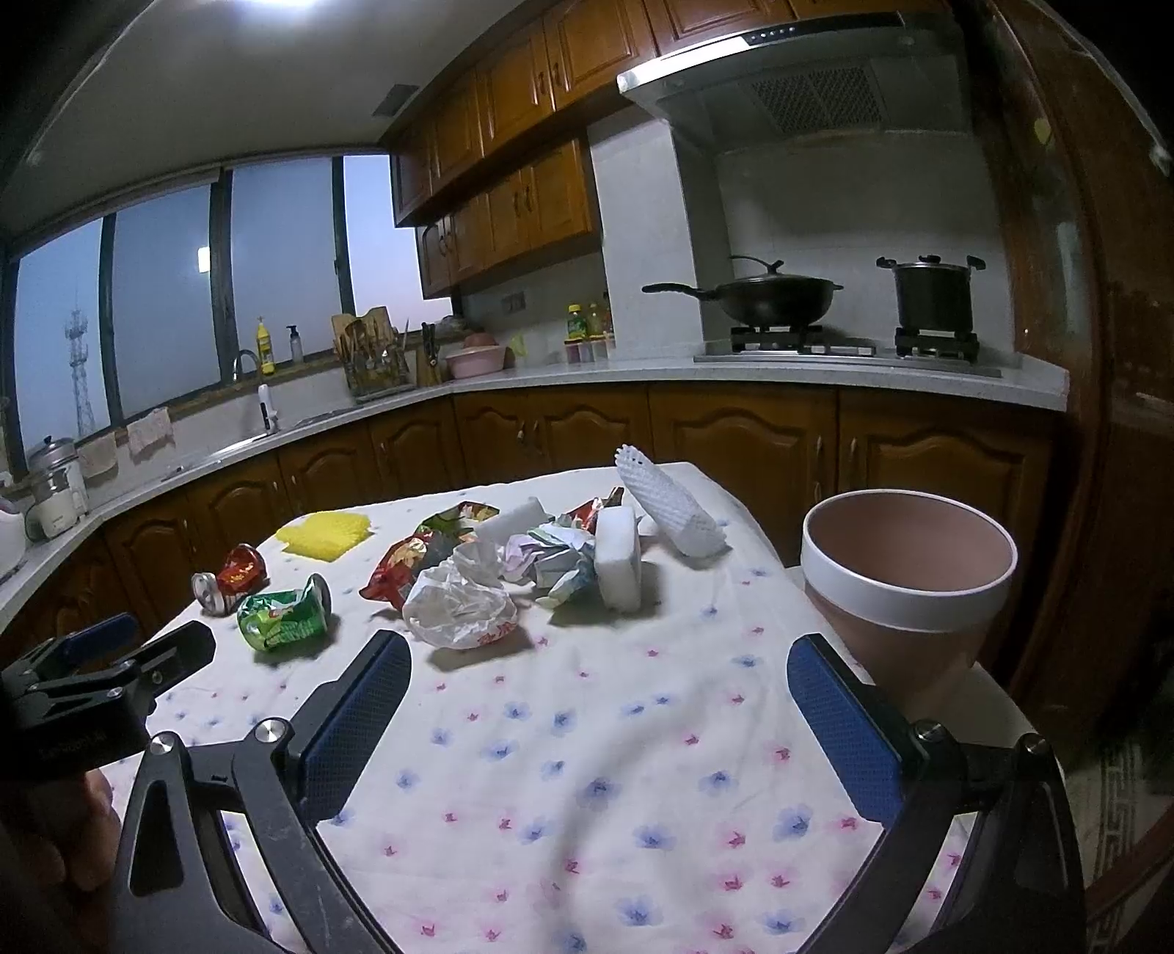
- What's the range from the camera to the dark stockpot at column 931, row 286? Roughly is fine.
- 70 cm
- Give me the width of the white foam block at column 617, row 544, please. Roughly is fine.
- 3 cm
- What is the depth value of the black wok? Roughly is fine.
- 96 cm
